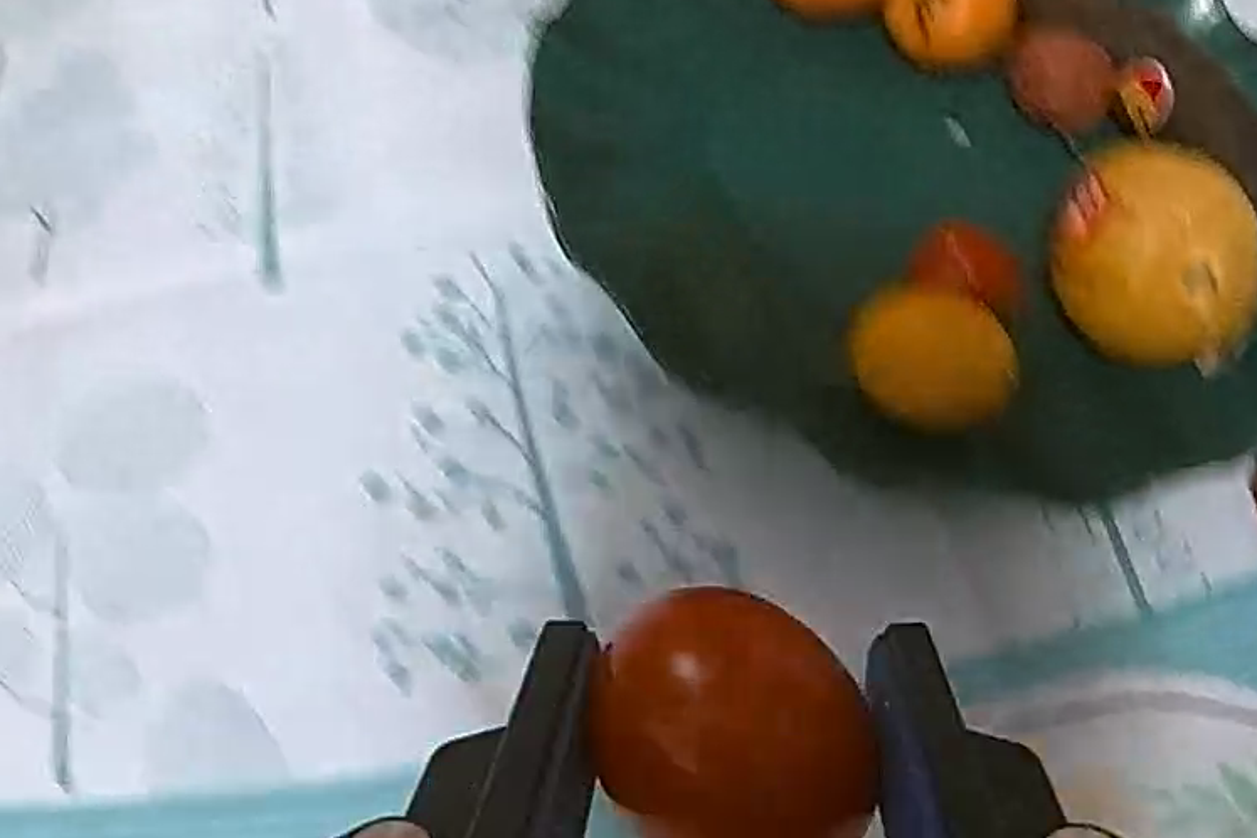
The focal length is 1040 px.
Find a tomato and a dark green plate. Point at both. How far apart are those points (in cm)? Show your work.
Tomato: at (727, 731), depth ≈ 9.8 cm
Dark green plate: at (737, 162), depth ≈ 27.8 cm
Difference in the image plane ≈ 9.7 cm
Depth difference = 27.8 − 9.8 = 18.0 cm
Total distance = √(difference in the image plane² + depth difference²) = √(9.7² + 18.0²) = 20.4 cm
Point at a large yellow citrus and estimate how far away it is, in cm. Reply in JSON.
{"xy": [1158, 246], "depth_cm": 21.9}
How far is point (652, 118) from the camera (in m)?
0.277
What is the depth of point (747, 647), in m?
0.103
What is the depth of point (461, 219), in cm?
27.0
